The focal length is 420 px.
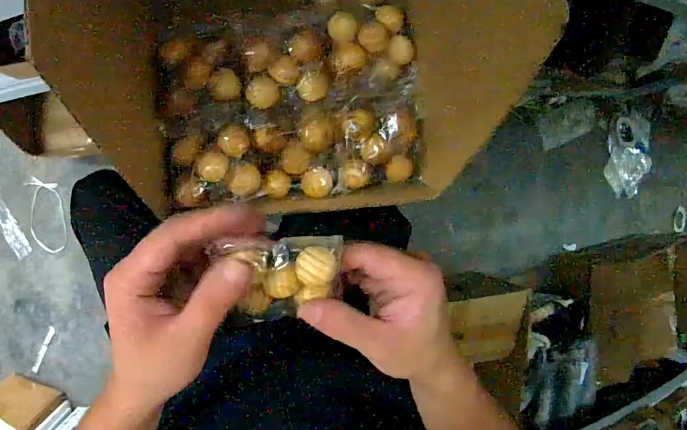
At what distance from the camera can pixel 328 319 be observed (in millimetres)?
239

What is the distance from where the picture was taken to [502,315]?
0.869 metres

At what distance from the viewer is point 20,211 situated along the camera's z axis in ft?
2.971

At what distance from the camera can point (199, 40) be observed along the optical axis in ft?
0.891

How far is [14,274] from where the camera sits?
0.882 meters

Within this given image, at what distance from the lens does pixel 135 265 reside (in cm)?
19.7

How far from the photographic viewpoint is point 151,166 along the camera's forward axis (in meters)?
0.270

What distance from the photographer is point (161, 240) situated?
0.661 ft

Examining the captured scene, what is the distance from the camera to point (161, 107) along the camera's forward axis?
27.0 centimetres
